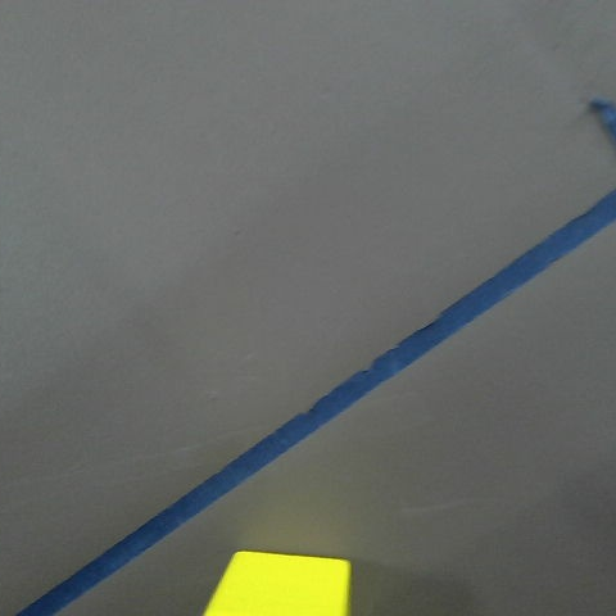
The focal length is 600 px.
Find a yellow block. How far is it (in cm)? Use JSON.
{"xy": [262, 584], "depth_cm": 23.3}
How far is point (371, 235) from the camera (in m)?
0.243
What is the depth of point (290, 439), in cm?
25.3
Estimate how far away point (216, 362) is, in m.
0.255
